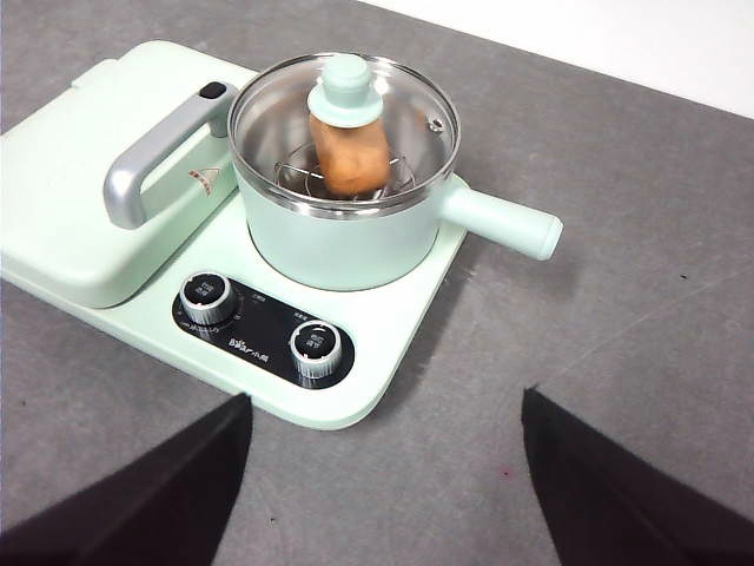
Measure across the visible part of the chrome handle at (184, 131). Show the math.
Real span ≈ 13.3 cm
Endpoints: (109, 212), (230, 84)
Span in the image = √((230 − 109)² + (212 − 84)²) = 176 px
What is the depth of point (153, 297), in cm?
37.3
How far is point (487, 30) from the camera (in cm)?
70.6
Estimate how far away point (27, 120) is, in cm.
43.2
